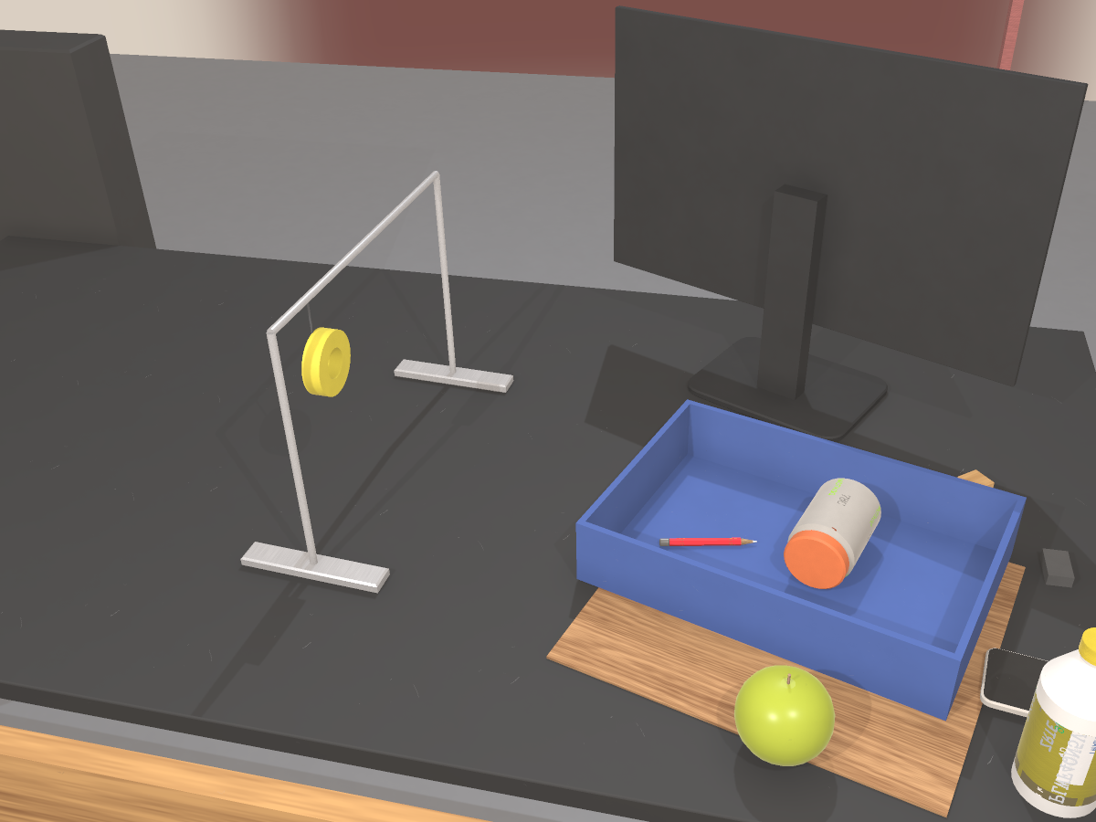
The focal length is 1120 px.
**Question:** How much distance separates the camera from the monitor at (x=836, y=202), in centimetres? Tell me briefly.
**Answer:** Depth: 129 cm.

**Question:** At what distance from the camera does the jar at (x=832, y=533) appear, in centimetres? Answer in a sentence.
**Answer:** The camera is 111 cm from the jar at (x=832, y=533).

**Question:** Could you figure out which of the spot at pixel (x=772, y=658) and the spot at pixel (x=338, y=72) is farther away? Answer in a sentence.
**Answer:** The spot at pixel (x=338, y=72) is more distant.

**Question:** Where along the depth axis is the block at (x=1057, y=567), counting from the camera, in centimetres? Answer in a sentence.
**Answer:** It's 115 cm away.

